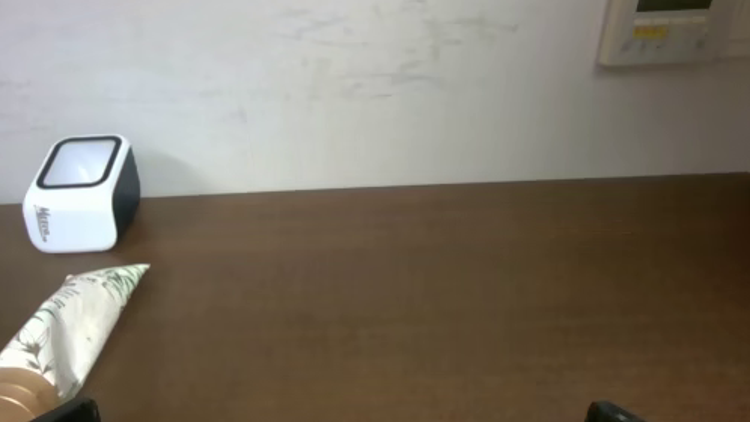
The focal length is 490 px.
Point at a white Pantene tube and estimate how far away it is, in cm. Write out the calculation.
Position in the image: (36, 374)
Opposite edges: (22, 329), (82, 382)
Size in pixels = √((82 − 22)² + (382 − 329)²) = 80 px
True size ≈ 5.3 cm
Depth = focal length × true size ÷ size in pixels = 490 × 5.3 ÷ 80 = 32.5 cm
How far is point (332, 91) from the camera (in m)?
0.57
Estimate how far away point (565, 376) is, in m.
0.34
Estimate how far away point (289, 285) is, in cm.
44.5
